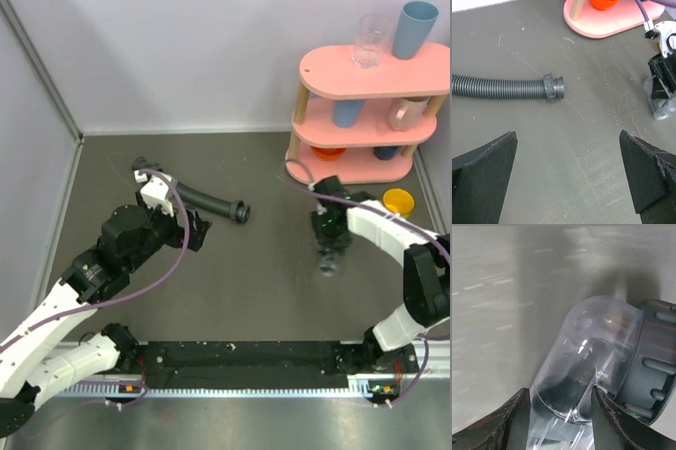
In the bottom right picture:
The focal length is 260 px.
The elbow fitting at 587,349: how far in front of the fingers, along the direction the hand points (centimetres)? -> About 1.2 centimetres.
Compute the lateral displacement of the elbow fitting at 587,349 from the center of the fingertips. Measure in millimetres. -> Close to 15 millimetres right.
